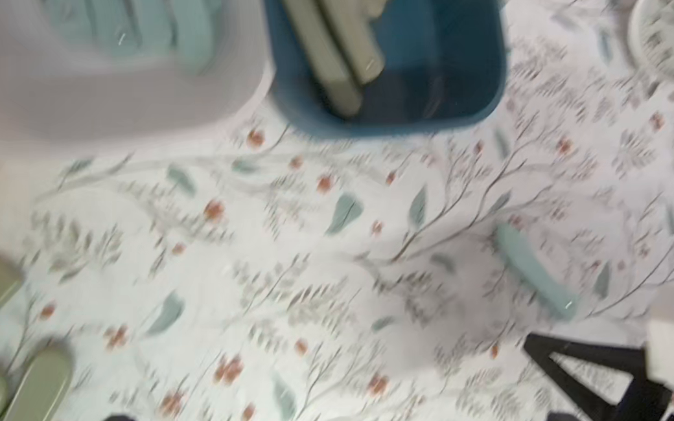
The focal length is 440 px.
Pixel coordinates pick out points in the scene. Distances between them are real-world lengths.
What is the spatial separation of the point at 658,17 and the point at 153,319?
0.476 meters

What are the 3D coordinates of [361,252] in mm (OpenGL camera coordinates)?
(17, -27, -304)

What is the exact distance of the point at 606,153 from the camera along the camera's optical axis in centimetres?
38.0

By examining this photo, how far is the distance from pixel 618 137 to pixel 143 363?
1.365 feet

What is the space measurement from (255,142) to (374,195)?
0.089 m

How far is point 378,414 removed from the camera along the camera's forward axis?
0.300 m

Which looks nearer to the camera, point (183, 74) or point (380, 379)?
point (183, 74)

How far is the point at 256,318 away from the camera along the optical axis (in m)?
0.281

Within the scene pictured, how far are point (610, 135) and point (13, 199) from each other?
45.1cm

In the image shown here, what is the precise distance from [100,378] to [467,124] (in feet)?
0.849

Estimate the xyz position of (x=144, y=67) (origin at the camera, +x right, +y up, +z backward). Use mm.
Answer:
(-116, 82, -266)

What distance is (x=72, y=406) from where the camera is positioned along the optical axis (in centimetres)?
24.9

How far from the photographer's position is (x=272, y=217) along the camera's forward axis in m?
0.288

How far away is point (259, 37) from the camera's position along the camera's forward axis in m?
0.240

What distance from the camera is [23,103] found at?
0.803 ft

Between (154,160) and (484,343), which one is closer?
(154,160)

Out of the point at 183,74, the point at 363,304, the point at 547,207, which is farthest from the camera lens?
the point at 547,207

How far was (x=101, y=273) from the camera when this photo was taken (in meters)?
0.258

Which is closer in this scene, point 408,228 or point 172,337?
point 172,337

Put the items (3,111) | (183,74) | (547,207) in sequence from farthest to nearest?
(547,207) > (183,74) > (3,111)

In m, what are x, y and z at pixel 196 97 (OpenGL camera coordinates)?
(-0.088, 0.067, -0.275)

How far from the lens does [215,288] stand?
0.904ft

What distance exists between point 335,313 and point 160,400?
114 millimetres
